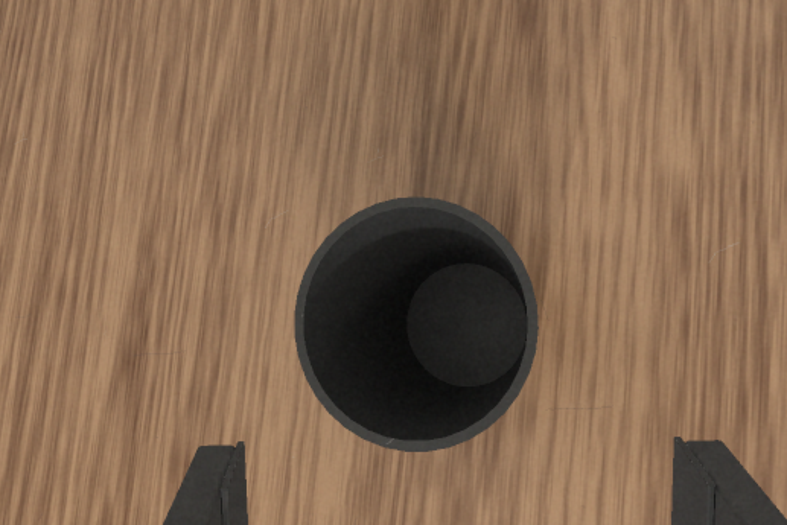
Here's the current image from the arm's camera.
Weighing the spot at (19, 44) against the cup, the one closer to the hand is the cup.
